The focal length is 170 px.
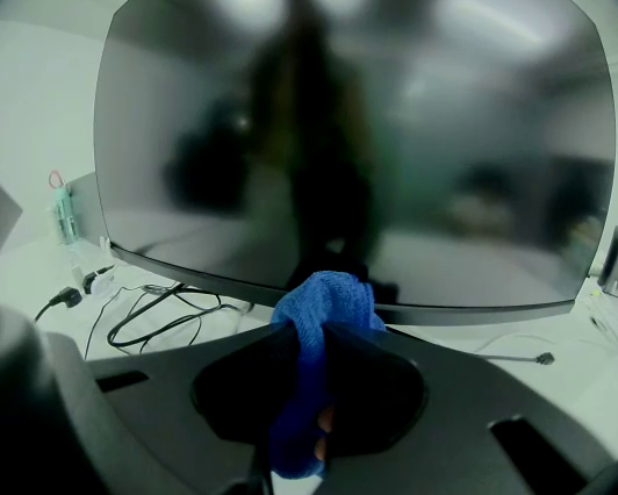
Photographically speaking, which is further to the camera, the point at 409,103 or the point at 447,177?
the point at 447,177

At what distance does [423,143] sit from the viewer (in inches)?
2.98

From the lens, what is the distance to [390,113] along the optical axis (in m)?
0.072

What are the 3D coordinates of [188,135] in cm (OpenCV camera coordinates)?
(-8.7, -7.9, 9.8)

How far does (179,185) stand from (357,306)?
16.0 centimetres

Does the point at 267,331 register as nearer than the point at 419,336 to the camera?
Yes

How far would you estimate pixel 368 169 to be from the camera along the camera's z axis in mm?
101

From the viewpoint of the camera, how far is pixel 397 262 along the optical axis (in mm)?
116

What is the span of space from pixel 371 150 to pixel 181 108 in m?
0.137

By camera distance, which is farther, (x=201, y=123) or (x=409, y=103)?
(x=201, y=123)

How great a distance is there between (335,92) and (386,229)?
0.284 feet

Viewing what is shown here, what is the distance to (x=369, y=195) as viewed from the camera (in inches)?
4.18

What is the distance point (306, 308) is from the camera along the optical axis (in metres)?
0.099

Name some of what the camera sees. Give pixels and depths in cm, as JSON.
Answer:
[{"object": "blue cloth", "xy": [328, 300], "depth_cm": 10.3}, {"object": "monitor", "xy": [400, 117], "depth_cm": 7.2}]

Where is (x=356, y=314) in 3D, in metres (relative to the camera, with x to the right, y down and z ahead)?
(0.029, 0.041, 0.103)

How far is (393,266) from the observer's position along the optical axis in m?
0.118

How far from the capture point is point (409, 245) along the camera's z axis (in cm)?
11.0

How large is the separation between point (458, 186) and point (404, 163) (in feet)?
0.152
